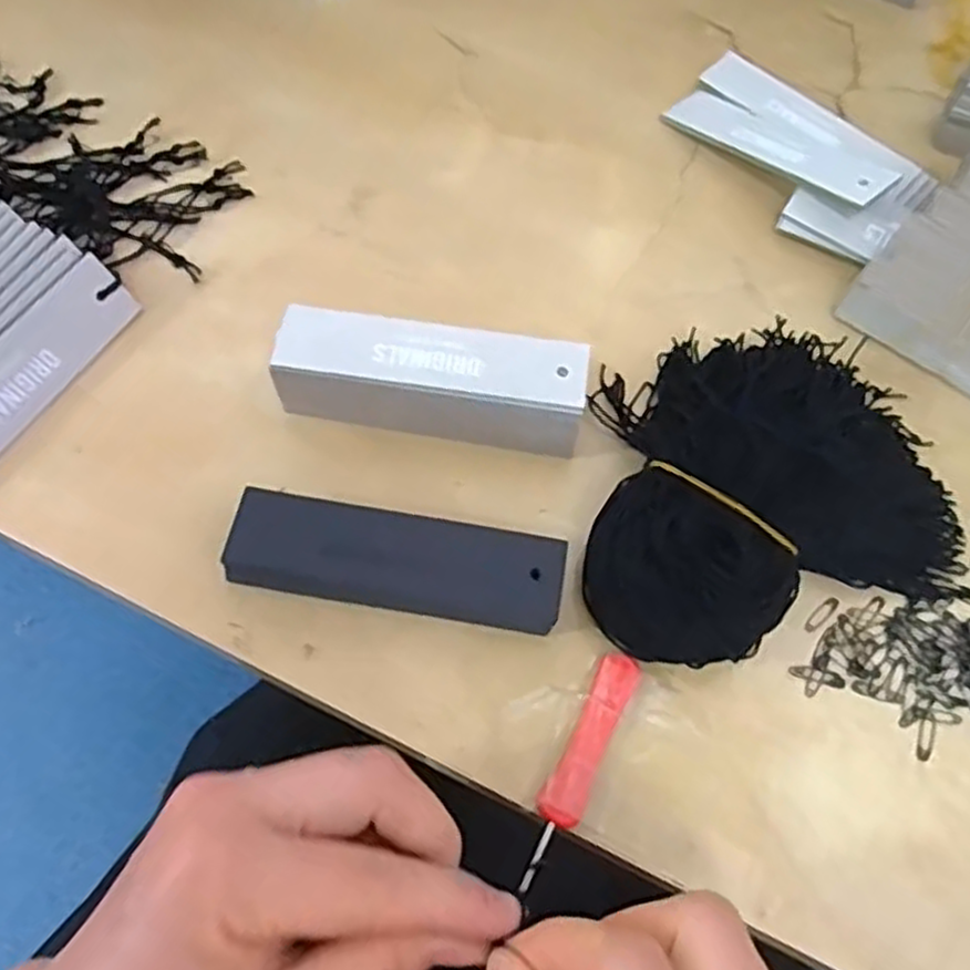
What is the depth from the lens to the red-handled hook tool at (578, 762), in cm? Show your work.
Opposite edges: (628, 657), (518, 898)
Real size across the view ≈ 9.6 cm
Size in the image = √((628 - 518)² + (898 - 657)²) = 265 px
Focal length ≈ 810 px
Distance from the camera = focal length × real size / size in the image = 810 × 9.6 / 265 = 29.3 cm
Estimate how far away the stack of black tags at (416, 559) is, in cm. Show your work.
Opposite edges: (228, 533), (561, 590)
Real size across the view ≈ 13.1 cm
Size in the image = √((561 - 228)² + (590 - 533)²) = 338 px
Distance from the camera = focal length × real size / size in the image = 810 × 13.1 / 338 = 31.4 cm
